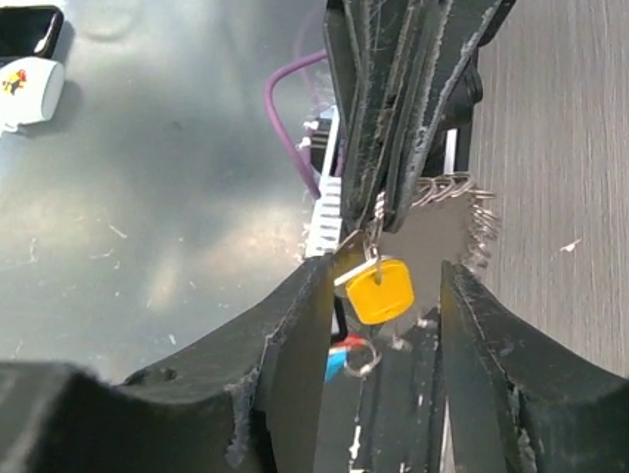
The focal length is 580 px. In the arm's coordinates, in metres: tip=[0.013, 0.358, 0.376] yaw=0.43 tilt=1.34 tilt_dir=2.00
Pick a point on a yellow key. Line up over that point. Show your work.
Yellow key: at (381, 299)
Spot straight below the gripper: (386, 321)
Gap right in the image ≈ -0.002 m
Gap up in the image ≈ 0.006 m
Image right, in the arm's axes = (cos(yaw), sin(yaw)) = (cos(0.43), sin(0.43)) = (0.909, 0.417)
Image up, in the arm's axes = (-sin(yaw), cos(yaw)) = (-0.417, 0.909)
Move = gap right × image right + gap up × image up = -0.002 × (0.909, 0.417) + 0.006 × (-0.417, 0.909) = (-0.004, 0.005) m
Target = tip + move = (0.013, 0.358) + (-0.004, 0.005) = (0.009, 0.363) m
Length of the move = √((-0.004)² + 0.005²) = 0.006 m
Already lined up (within 0.02 m)? 0.006 < 0.02, so yes
